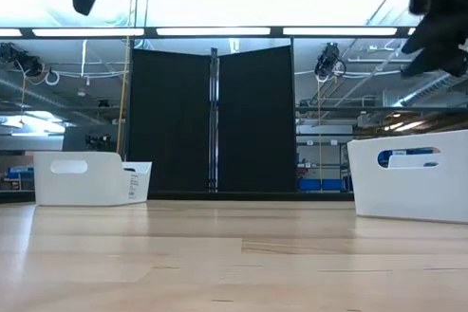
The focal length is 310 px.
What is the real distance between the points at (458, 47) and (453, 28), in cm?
10.1
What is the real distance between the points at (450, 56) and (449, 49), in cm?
1.5
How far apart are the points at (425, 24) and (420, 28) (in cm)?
0.8
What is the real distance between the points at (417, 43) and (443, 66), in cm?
7.9
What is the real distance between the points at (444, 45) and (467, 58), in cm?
3.6
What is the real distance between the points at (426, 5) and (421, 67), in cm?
9.2
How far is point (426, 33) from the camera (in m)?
0.37
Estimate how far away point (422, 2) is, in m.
0.43
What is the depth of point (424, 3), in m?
0.43
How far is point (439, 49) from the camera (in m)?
0.43
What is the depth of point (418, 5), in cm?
44.2
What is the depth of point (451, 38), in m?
0.42
